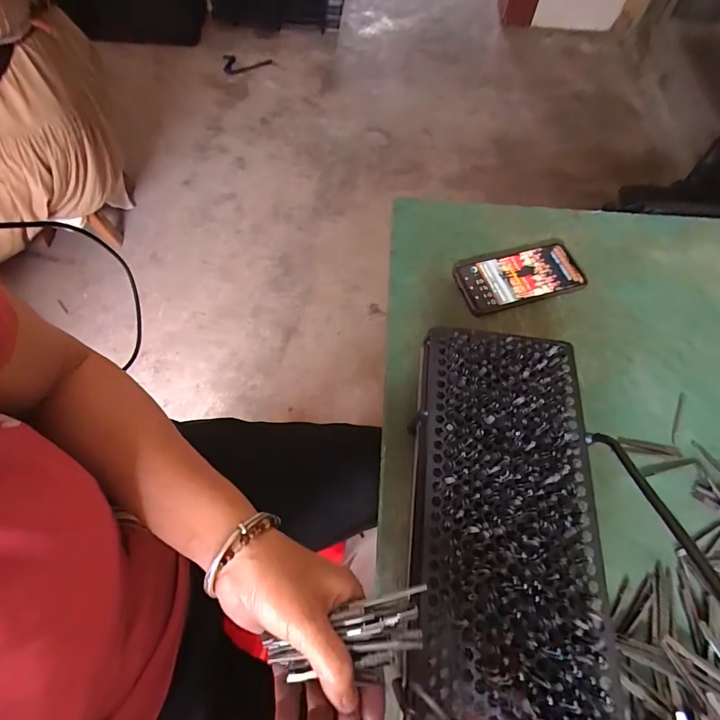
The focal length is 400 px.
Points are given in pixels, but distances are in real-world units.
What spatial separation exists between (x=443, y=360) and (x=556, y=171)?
1384mm

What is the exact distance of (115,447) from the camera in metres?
0.291

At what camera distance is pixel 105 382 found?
0.310 metres

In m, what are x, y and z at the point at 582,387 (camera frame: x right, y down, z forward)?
(0.257, 0.032, 0.464)

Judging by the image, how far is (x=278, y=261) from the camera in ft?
4.162

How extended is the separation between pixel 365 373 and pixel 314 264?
0.420m

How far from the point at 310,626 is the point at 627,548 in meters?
0.332

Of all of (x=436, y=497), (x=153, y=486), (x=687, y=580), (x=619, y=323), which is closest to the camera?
(x=153, y=486)

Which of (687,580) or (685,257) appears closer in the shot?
(687,580)

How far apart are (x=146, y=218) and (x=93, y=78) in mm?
442

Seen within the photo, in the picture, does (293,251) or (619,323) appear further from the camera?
(293,251)

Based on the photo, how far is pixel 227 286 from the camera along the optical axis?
125.3 cm

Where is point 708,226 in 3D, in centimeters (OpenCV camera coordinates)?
(49.9, -19.2, 57.7)

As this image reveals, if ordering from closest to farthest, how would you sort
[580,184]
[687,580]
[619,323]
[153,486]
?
[153,486] < [687,580] < [619,323] < [580,184]

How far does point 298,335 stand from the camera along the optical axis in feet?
3.912

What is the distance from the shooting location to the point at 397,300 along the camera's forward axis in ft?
1.622

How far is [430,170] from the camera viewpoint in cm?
151.3

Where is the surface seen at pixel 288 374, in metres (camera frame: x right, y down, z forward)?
(-0.210, 0.040, 1.148)

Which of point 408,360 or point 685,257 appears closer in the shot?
point 408,360

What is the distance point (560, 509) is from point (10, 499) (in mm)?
360

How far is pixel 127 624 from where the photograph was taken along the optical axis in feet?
0.959

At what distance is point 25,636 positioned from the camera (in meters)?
0.185

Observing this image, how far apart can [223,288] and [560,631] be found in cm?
119.8
